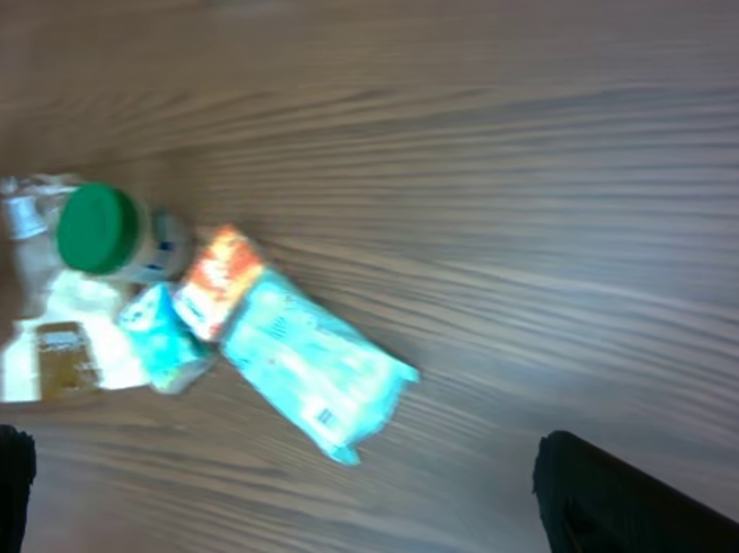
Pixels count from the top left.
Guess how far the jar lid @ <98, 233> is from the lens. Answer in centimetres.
About 36 cm
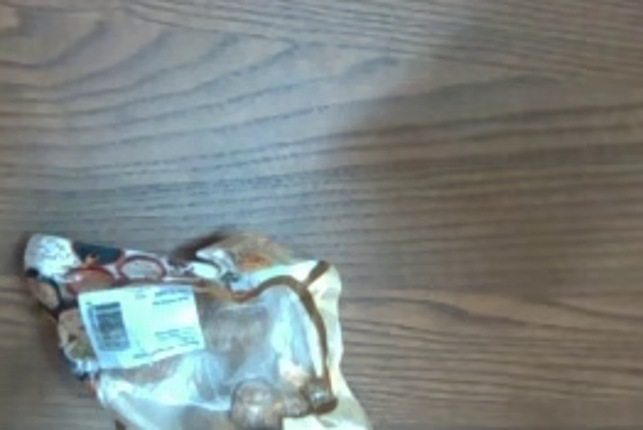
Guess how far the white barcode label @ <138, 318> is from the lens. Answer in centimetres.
About 35 cm
